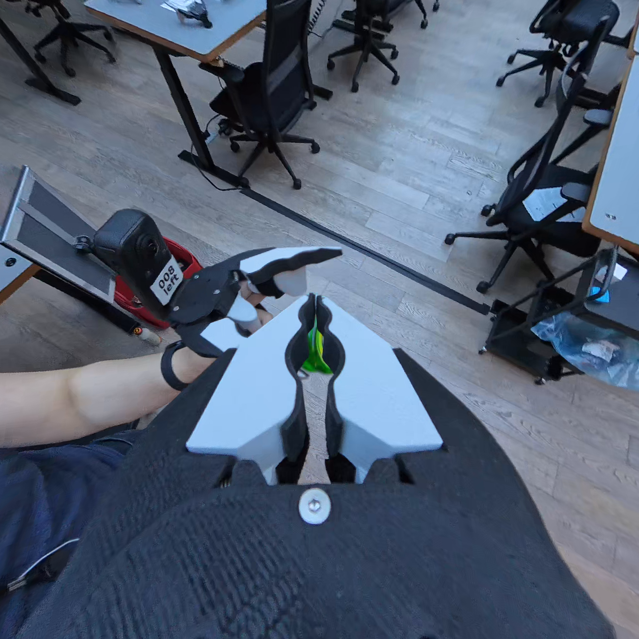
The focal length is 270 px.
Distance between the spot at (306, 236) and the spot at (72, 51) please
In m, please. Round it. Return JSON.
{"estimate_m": 3.07}
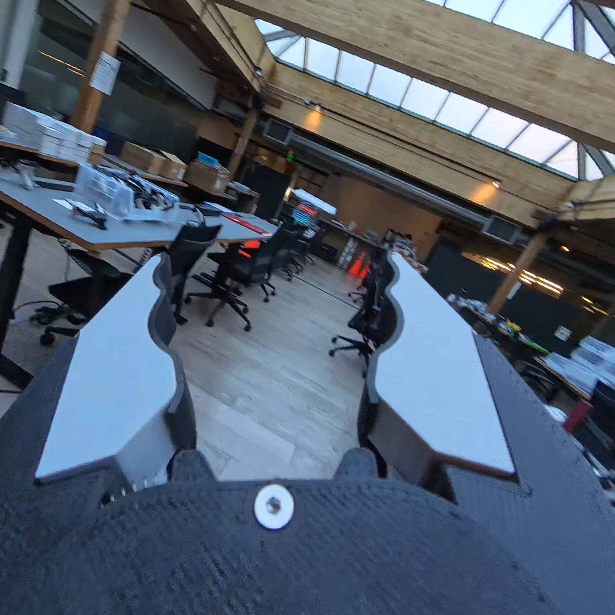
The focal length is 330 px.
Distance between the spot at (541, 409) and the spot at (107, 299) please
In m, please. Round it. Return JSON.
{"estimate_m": 1.79}
